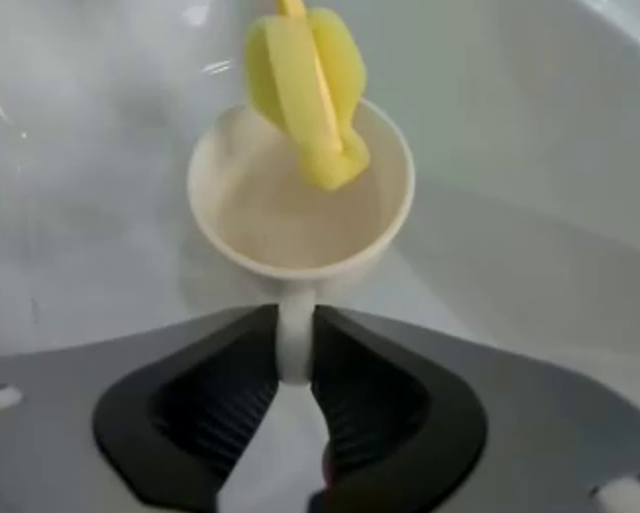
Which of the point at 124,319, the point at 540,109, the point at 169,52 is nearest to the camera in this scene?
the point at 540,109

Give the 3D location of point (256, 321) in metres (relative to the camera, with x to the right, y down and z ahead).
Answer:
(-0.021, 0.022, 0.102)

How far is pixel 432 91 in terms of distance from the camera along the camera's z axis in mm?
139

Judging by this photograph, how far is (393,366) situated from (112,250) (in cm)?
17.1

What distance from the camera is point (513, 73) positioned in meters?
0.102

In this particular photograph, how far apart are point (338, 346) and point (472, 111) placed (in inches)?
4.89

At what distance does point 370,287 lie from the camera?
17.8 centimetres

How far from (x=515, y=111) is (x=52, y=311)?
269 mm

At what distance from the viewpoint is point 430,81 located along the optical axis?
136 millimetres

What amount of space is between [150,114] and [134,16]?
83 mm

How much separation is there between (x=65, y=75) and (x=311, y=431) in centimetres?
30.3

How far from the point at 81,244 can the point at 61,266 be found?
0.019 meters

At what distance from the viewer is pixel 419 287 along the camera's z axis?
0.579 feet

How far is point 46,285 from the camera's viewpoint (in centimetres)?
14.8

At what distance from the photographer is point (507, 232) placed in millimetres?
140

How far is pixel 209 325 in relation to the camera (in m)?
0.096

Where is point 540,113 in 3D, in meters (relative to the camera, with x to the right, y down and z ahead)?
(0.098, -0.055, 0.102)

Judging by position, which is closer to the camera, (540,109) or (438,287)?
(540,109)

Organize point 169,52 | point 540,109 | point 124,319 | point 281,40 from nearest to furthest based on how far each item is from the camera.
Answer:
1. point 281,40
2. point 540,109
3. point 124,319
4. point 169,52

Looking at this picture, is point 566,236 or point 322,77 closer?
point 322,77

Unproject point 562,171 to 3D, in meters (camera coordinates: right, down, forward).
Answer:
(0.107, -0.029, 0.107)

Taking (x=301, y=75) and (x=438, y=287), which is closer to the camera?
(x=301, y=75)

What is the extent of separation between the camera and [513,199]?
13.2cm
